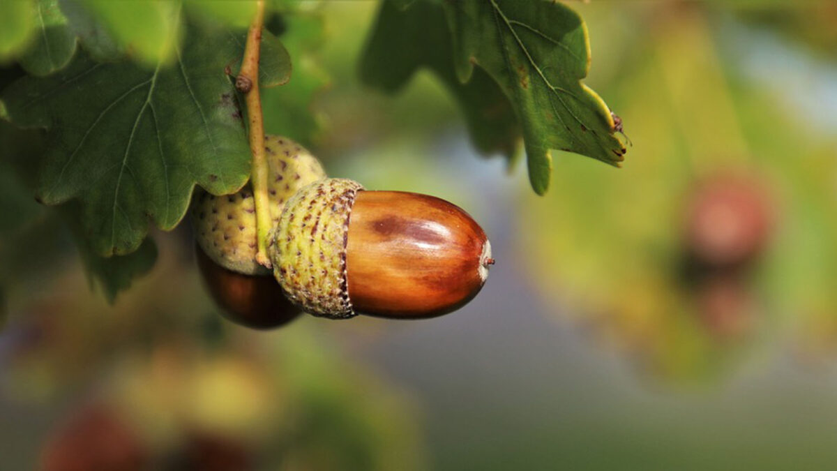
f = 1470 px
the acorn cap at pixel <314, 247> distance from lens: 7.1 inches
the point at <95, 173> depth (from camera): 7.0 inches
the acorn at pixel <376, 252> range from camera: 7.0 inches
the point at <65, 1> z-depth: 6.6 inches
